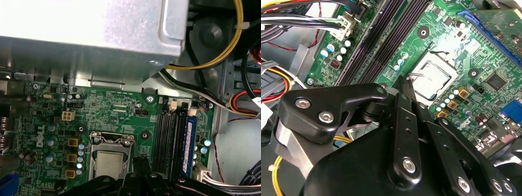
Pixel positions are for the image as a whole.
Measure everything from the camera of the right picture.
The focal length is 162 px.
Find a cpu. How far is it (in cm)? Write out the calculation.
Location: (434, 79)
Edges: (414, 67), (443, 91)
Size in pixels = √((443 − 414)² + (91 − 67)²) = 38 px
Actual size ≈ 4.5 cm
Distance = focal length × actual size ÷ size in pixels = 162 × 4.5 ÷ 38 = 19.2 cm
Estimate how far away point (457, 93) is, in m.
0.188
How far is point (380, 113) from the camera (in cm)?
11.4
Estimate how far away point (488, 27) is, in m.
0.144
